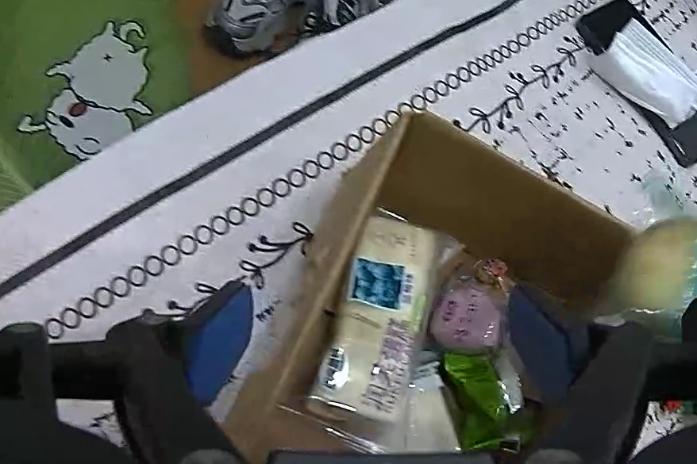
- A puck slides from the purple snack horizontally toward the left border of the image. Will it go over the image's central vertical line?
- Yes.
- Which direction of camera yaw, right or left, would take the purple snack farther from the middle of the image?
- Left.
